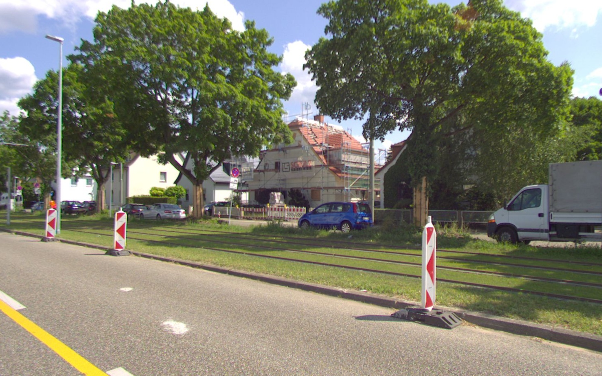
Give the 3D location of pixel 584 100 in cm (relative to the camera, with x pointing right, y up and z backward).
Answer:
(2682, 801, -3695)

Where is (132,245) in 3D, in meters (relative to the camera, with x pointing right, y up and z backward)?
(-5.47, -1.84, -13.65)

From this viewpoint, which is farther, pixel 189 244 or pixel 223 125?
pixel 223 125

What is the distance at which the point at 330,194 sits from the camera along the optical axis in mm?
37466

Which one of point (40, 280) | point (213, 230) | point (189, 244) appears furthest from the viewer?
point (213, 230)

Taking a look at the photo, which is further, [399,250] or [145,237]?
[145,237]

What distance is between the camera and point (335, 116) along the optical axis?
19.4 meters

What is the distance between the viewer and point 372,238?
1560cm

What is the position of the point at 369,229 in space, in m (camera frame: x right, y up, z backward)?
(2.92, -1.70, -17.23)

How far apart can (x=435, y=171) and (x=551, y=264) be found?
7.18m

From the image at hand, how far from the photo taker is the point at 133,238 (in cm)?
1766

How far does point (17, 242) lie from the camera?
16.1 meters

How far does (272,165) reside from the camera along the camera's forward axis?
1703 inches

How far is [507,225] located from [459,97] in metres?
4.78

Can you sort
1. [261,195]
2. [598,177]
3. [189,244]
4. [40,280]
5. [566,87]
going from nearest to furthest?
[40,280] → [598,177] → [566,87] → [189,244] → [261,195]

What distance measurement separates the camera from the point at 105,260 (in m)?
10.7

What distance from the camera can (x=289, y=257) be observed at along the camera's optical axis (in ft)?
36.6

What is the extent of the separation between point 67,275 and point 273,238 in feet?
32.0

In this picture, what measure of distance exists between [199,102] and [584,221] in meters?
19.2

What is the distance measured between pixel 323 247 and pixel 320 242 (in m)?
1.89

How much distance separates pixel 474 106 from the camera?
628 inches

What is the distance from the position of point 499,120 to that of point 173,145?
19.4 metres

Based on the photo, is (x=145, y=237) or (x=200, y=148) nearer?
(x=145, y=237)
